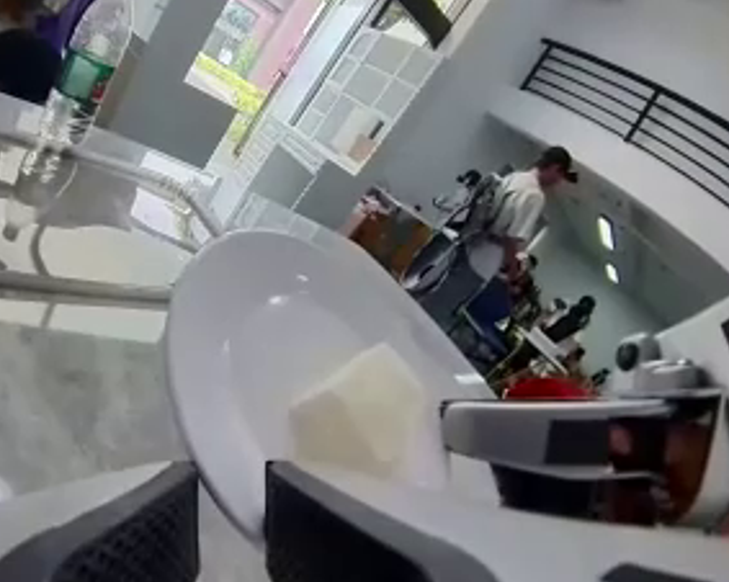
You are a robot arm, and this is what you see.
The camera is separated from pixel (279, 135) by 315 cm.
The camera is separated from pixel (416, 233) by 478 cm.
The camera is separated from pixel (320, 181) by 290 cm.
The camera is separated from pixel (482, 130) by 513 cm.
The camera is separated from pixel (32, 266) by 21 cm.
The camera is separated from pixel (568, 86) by 462 cm.
